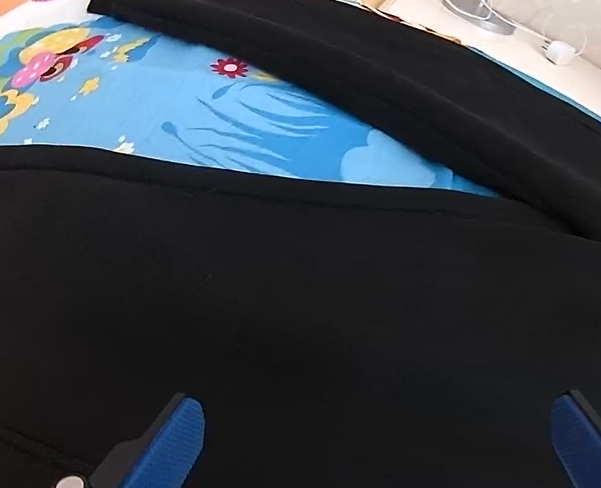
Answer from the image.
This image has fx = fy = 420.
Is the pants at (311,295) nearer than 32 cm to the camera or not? Yes
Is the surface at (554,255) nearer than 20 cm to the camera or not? No
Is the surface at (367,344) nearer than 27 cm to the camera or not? Yes
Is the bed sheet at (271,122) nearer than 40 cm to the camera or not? Yes
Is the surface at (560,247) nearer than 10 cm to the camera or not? No
